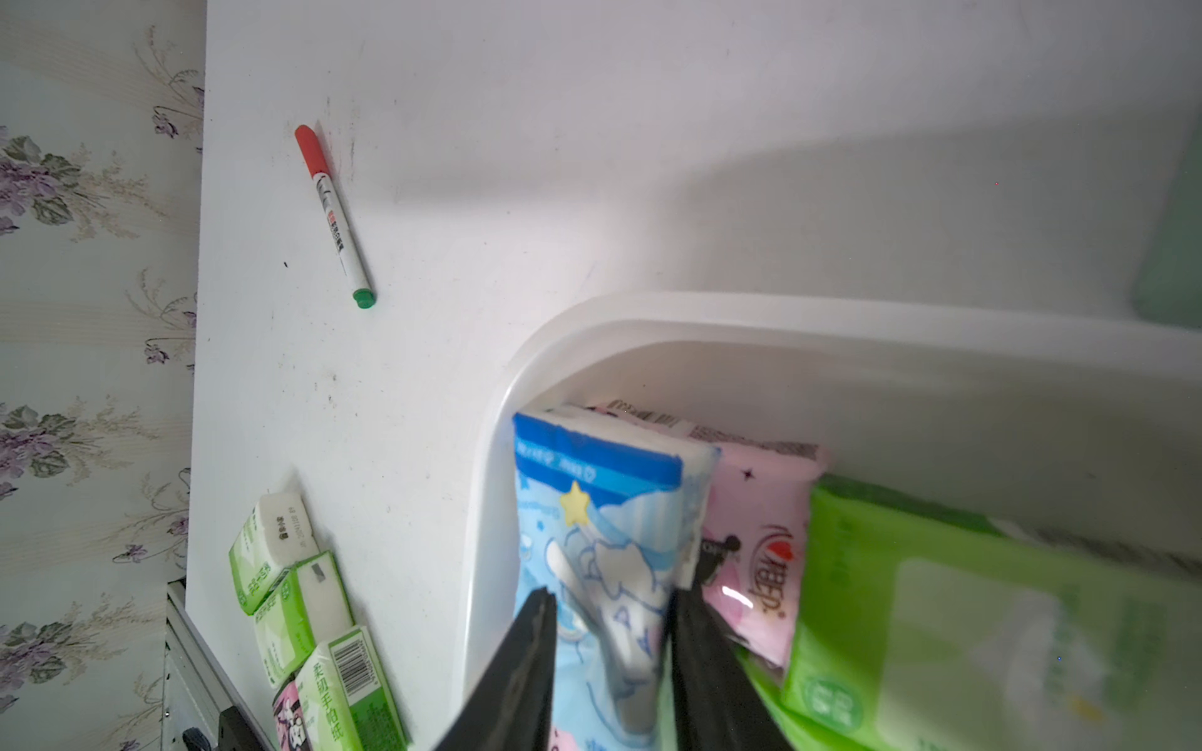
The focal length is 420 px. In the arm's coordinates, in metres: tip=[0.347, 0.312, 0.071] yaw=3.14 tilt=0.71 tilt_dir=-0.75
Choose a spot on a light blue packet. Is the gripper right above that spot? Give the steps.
Light blue packet: pixel (605, 513)
Spot straight below the gripper: (603, 614)
Offset right in the image ≈ 0.006 m
Offset up in the image ≈ 0.025 m
Image right, in the arm's axes = (cos(yaw), sin(yaw)) = (cos(3.14), sin(3.14)) = (-1.000, 0.002)
Image up, in the arm's axes = (-sin(yaw), cos(yaw)) = (-0.002, -1.000)
Move = offset right × image right + offset up × image up = 0.006 × (-1.000, 0.002) + 0.025 × (-0.002, -1.000) = (-0.006, -0.025) m
Goal = tip + move = (0.347, 0.312) + (-0.006, -0.025) = (0.341, 0.287) m
Distance to move = √((-0.006)² + (-0.025)²) = 0.026 m
Lined up (within 0.02 m)? 0.026 ≥ 0.02, so no
